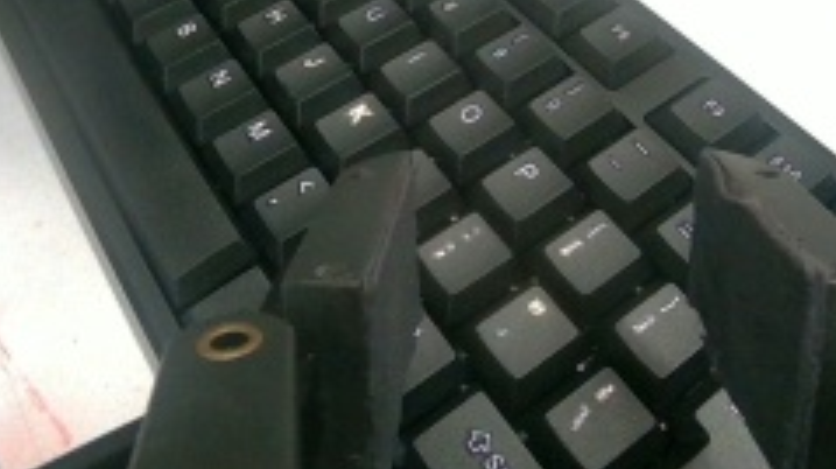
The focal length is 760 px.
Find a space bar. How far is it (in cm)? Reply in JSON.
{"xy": [194, 250], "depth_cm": 14.4}
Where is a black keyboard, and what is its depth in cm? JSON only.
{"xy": [281, 1], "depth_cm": 18.1}
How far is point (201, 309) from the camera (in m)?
0.137
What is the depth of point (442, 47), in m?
0.175
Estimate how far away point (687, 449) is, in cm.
12.0
